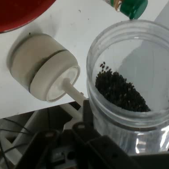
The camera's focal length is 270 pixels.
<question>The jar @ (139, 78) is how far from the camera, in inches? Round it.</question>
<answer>Looks like 8 inches.</answer>
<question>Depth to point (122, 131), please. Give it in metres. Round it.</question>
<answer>Maybe 0.16 metres.</answer>
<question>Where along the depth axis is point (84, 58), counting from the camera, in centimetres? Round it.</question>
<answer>Its depth is about 60 centimetres.</answer>
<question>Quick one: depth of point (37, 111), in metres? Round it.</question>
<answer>Maybe 1.43 metres.</answer>
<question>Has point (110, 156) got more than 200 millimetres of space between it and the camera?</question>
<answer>Nope</answer>
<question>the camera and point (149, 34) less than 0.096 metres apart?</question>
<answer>Nope</answer>
